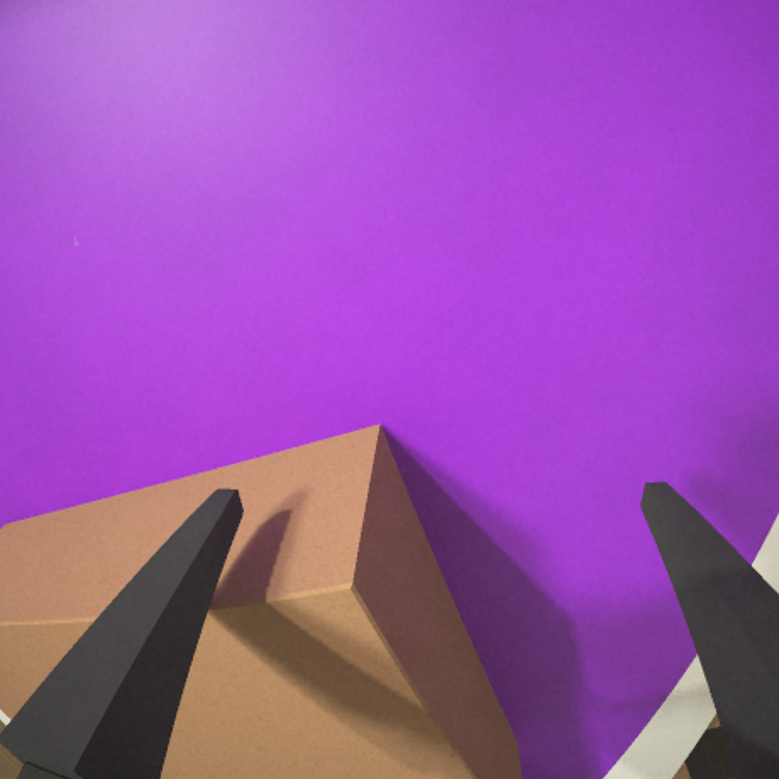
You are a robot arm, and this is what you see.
vertical aim offset for the box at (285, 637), gripper frame	2.1 centimeters down.
vertical aim offset for the point at (649, 117), gripper frame	9.0 centimeters up.
vertical aim offset for the point at (398, 320), gripper frame	2.8 centimeters up.
vertical aim offset for the point at (771, 38), gripper frame	12.4 centimeters up.
